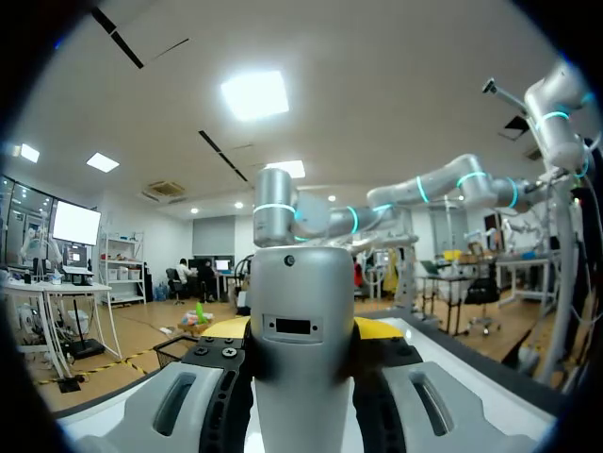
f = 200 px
> distance from camera to pixel 299,122?
220 cm.
> So which is further, pixel 209,150 or pixel 226,239?
Pixel 226,239.
> the depth at pixel 340,153?
298 cm.
> From pixel 283,159, how far is pixel 221,289?
376 cm.
> Please compute the straight-line distance between pixel 226,239 and pixel 340,153.
377 cm.
> Given pixel 221,289 and pixel 283,159, return the one closer to the camera.
Pixel 283,159.
> Find the distance between pixel 400,272 and the camera.
220 cm.
